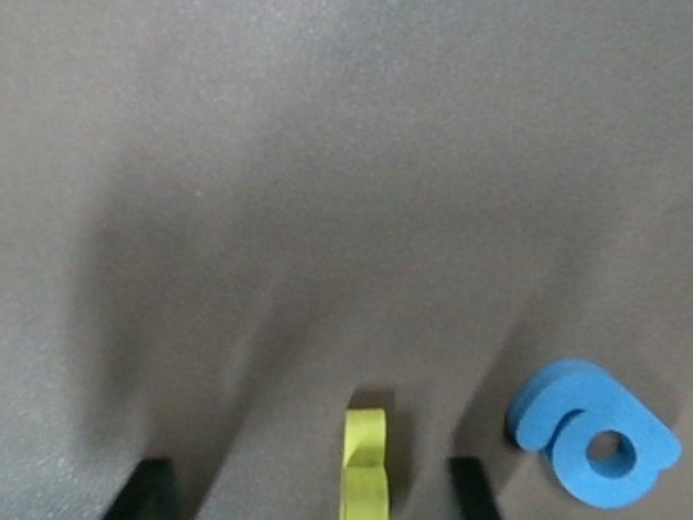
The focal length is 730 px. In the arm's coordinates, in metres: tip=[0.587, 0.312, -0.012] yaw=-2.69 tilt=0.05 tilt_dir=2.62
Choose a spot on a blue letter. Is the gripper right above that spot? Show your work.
Blue letter: at (592, 439)
Going straight down, the gripper lands at: (309, 486)
Error right in the picture: about 0.062 m
Error up in the picture: about 0.012 m
Picture right, in the arm's axes = (cos(yaw), sin(yaw)) = (cos(-2.69), sin(-2.69)) = (-0.900, -0.436)
Picture up, in the arm's axes = (-sin(yaw), cos(yaw)) = (0.436, -0.900)
Move = error right * picture right + error up * picture up = 0.062 * (-0.900, -0.436) + 0.012 * (0.436, -0.900) = (-0.051, -0.038) m
Goal = tip + move = (0.587, 0.312) + (-0.051, -0.038) = (0.536, 0.274) m
Distance to move = sqrt((-0.051)^2 + (-0.038)^2) = 0.064 m
Lined up (within 0.02 m)? 0.064 >= 0.02, so no
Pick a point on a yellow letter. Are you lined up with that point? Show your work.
Yellow letter: at (366, 511)
Going straight down, the gripper lands at: (309, 486)
Error right in the picture: about 0.011 m
Error up in the picture: about 0.009 m, after correcting for the viewing angle (in raw pixels, the point is below the landing spot)
Picture right, in the arm's axes = (cos(yaw), sin(yaw)) = (cos(-2.69), sin(-2.69)) = (-0.900, -0.436)
Picture up, in the arm's axes = (-sin(yaw), cos(yaw)) = (0.436, -0.900)
Move = error right * picture right + error up * picture up = 0.011 * (-0.900, -0.436) + 0.009 * (0.436, -0.900) = (-0.006, -0.013) m
Goal = tip + move = (0.587, 0.312) + (-0.006, -0.013) = (0.581, 0.299) m
Distance to move = sqrt((-0.006)^2 + (-0.013)^2) = 0.014 m
Lined up (within 0.02 m)? 0.014 < 0.02, so yes
